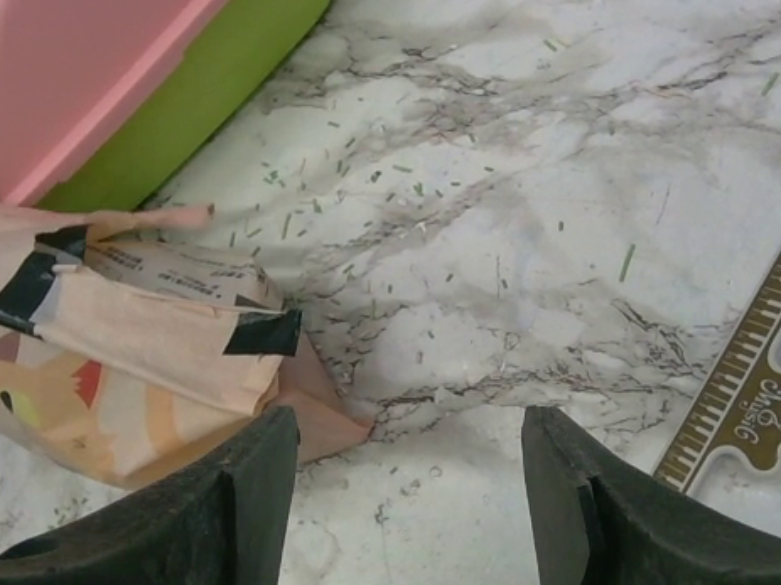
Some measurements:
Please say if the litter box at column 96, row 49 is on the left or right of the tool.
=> Left.
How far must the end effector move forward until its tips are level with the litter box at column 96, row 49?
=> Approximately 247 mm.
